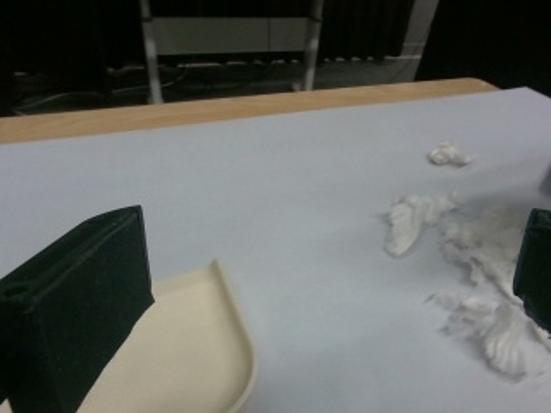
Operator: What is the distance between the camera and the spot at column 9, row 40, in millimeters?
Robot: The spot at column 9, row 40 sits about 1633 mm away.
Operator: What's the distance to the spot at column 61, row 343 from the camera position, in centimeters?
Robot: I'd estimate 6.1 cm.
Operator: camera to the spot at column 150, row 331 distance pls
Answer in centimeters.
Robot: The camera is 21.8 cm from the spot at column 150, row 331.
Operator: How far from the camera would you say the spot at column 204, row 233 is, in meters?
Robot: The spot at column 204, row 233 sits about 0.283 m away.
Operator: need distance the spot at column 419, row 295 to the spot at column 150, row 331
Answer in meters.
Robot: My estimate is 0.173 m.
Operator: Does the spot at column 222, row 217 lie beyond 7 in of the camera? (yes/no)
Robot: yes
